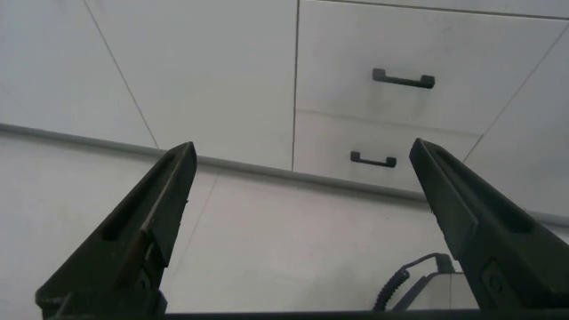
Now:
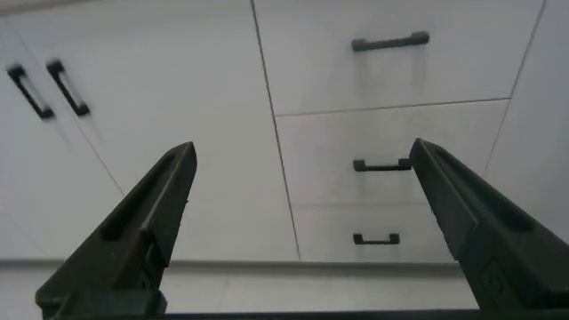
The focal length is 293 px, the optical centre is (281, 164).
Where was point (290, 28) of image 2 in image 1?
out of view
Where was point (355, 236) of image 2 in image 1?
[352, 153]
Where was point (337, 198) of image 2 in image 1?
[344, 109]
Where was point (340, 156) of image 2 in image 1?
[358, 60]
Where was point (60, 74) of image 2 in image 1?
out of view
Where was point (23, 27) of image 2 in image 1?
out of view
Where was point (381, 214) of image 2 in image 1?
[385, 134]
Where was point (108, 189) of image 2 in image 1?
[102, 63]
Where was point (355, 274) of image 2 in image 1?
[343, 193]
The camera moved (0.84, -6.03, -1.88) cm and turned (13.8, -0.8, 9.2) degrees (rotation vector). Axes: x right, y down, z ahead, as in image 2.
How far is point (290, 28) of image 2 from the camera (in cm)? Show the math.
In image 1: out of view, so can't triangulate
Depth by eye ≈ 43.4 cm
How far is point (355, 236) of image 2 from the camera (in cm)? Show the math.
In image 1: (352, 153)
Lens distortion: small
Corrected for the turn = (352, 153) rotated by (-13.8, 0.8, -9.2) degrees = (361, 212)
Shift in y = 212 - 236 = -24 px
Pixels from centre = 212 - 164 = 48 px
Depth = (focal length · move down - pixels from centre · move ahead) / shift = (293 · (-6.03) - 48 · (-1.88)) / (-24) = (-1766.79 - (-90.24)) / (-24) = -1676.55 / (-24) = 69.9 cm
